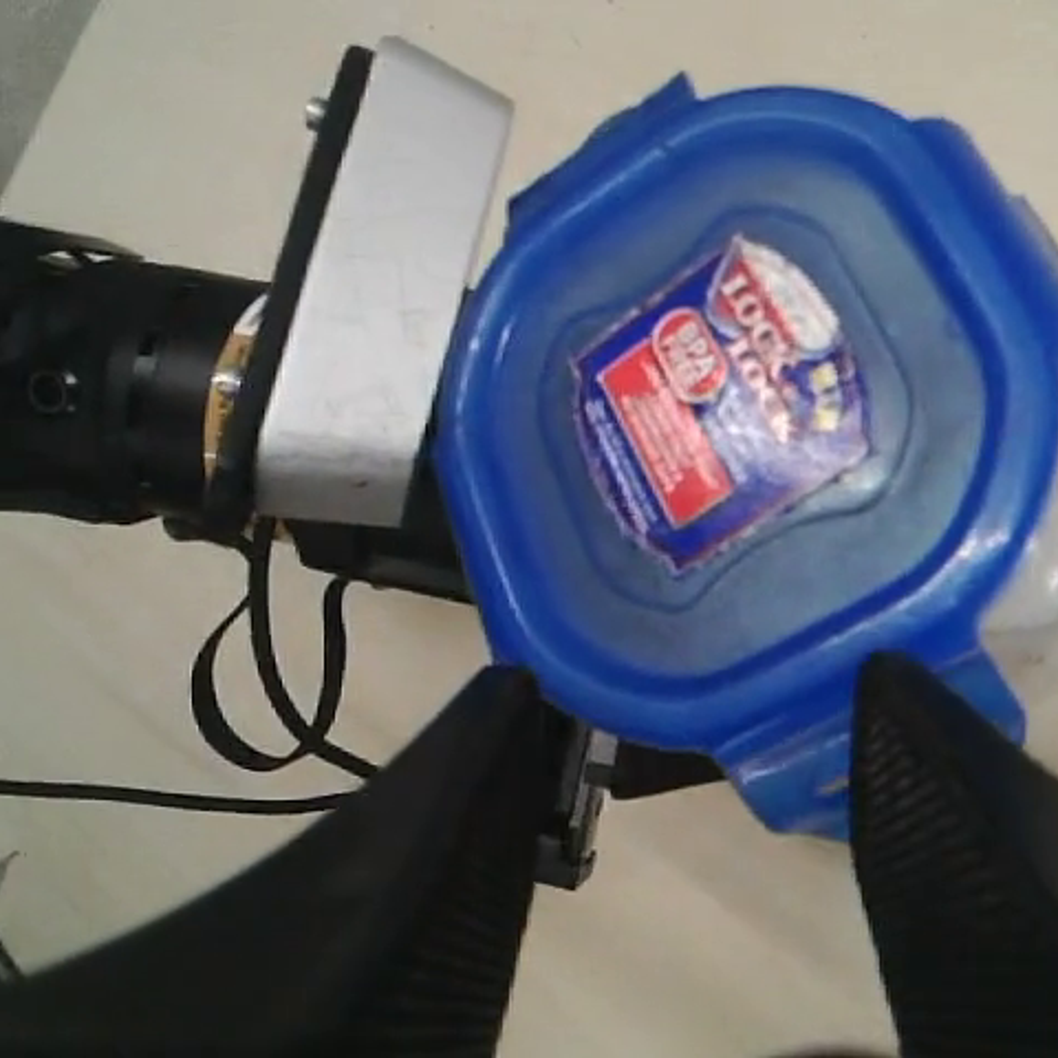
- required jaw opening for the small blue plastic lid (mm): 79
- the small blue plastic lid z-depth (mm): 130
